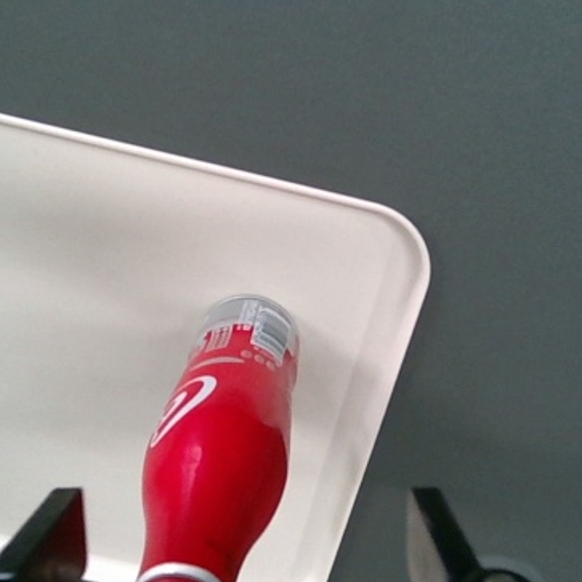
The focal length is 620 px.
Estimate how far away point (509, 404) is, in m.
0.33
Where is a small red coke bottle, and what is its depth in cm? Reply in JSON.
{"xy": [225, 449], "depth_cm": 18.0}
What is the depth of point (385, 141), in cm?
28.2
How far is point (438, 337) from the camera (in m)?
0.31
